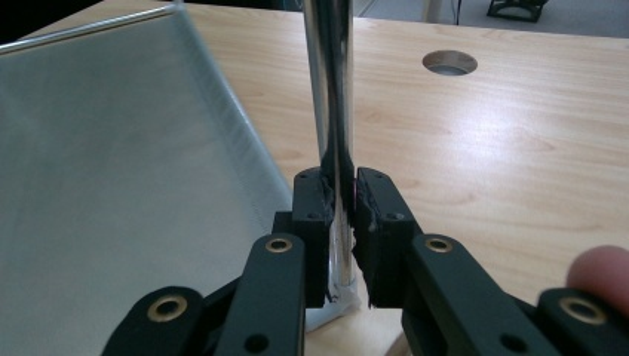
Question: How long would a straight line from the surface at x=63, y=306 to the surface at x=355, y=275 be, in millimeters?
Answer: Roughly 158 mm.

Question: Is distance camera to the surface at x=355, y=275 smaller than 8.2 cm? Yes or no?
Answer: No.

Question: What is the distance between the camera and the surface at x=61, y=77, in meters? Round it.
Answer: 0.35 m from the camera.

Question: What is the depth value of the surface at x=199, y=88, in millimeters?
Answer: It's about 312 mm away.

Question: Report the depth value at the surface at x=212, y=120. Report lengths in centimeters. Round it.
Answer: The depth is 27 cm.

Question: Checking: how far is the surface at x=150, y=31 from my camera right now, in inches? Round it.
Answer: Roughly 16 in.

